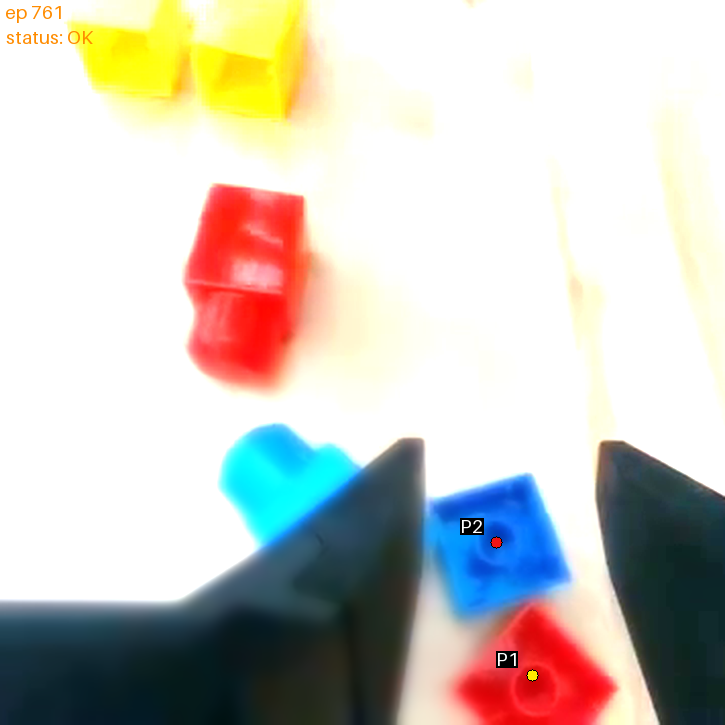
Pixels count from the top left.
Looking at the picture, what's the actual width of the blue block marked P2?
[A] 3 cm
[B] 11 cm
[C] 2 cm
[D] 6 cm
A
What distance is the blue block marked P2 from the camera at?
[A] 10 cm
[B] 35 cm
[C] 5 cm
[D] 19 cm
D
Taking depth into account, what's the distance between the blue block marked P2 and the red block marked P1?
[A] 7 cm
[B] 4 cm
B
